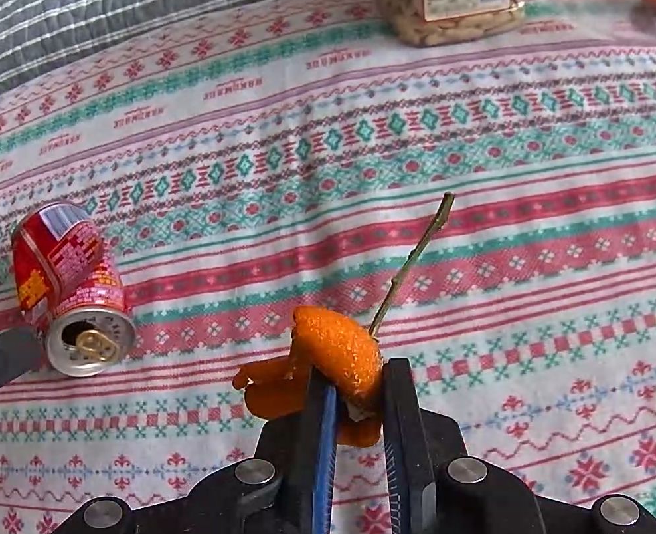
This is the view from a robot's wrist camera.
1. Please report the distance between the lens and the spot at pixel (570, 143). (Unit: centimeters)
24.1 centimeters
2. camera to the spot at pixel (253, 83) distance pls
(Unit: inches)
12.3 inches
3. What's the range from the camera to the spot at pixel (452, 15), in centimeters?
27.5 centimeters
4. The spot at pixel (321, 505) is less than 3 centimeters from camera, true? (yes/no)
no
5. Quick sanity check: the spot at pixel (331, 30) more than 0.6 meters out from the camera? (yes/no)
no
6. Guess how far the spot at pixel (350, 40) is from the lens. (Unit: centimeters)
30.8 centimeters
